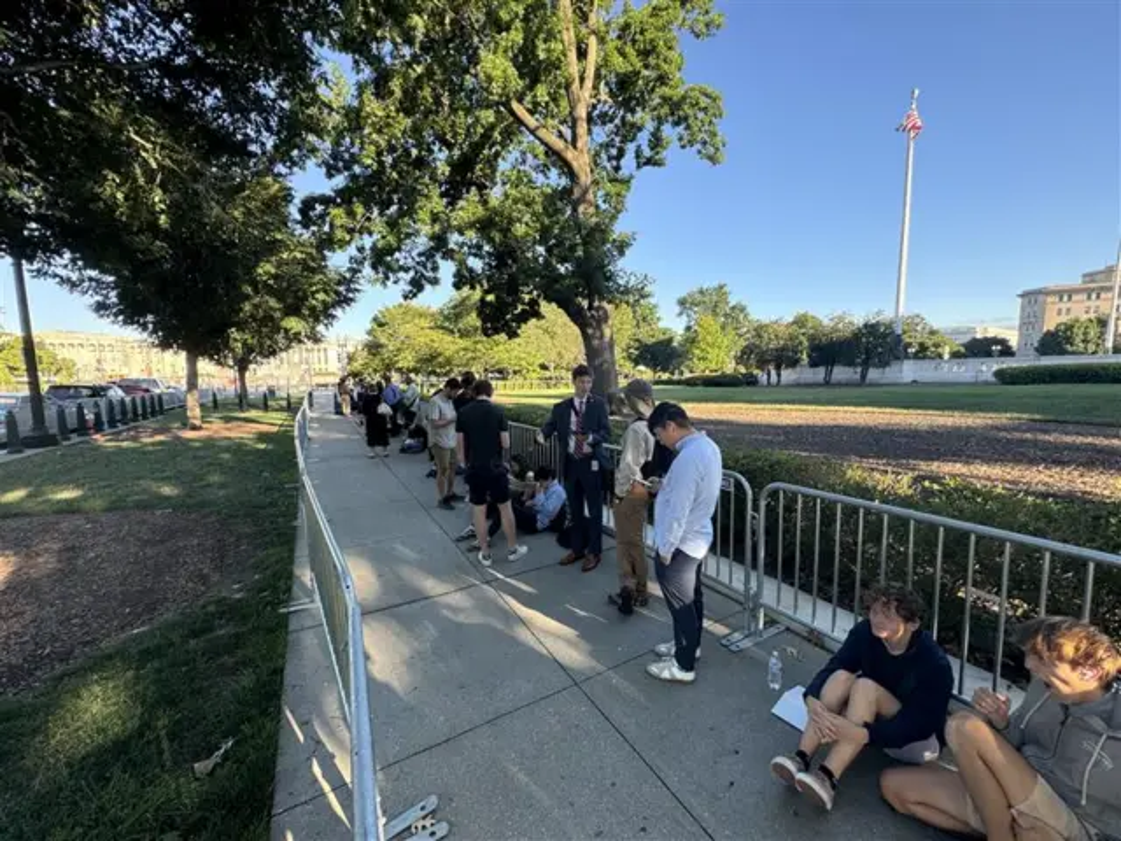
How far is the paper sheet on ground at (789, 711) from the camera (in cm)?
273.6
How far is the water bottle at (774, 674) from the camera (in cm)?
299.6
